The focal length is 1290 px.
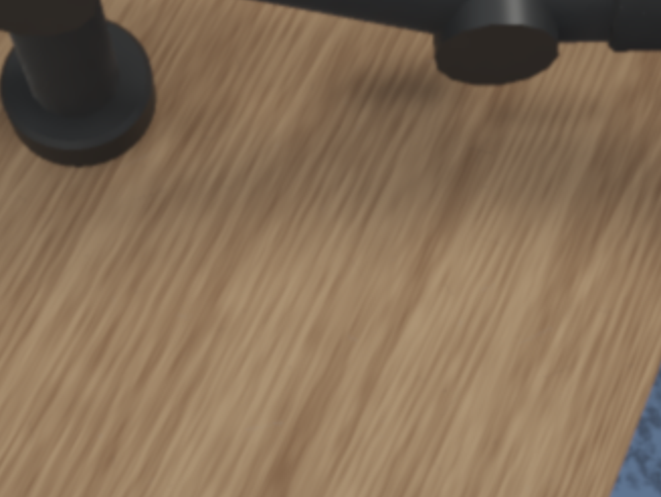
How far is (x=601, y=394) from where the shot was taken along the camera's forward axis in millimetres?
810

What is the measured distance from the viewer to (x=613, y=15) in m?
0.755

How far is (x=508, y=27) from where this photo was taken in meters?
0.745

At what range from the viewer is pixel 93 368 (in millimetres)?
806

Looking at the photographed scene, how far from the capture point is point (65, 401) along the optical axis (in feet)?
2.620

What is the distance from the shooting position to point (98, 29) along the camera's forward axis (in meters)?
0.760

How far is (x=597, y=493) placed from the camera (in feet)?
2.583

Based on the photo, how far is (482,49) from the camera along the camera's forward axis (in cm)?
76.8

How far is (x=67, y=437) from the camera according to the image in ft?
2.594
